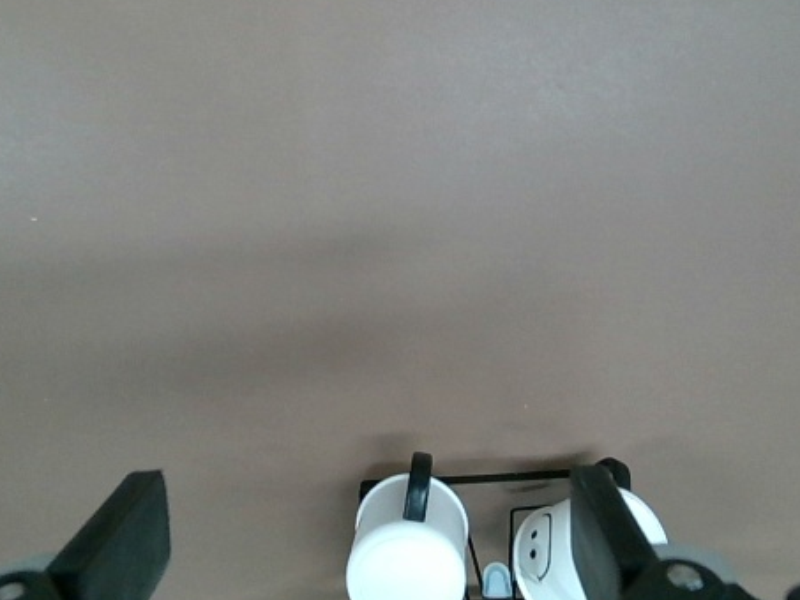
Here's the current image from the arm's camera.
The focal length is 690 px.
* **TCP lateral offset to the cup at column 405, row 576:** Right 0.6 cm.
* **Tool tip up/down in camera frame to the cup at column 405, row 576:** Down.
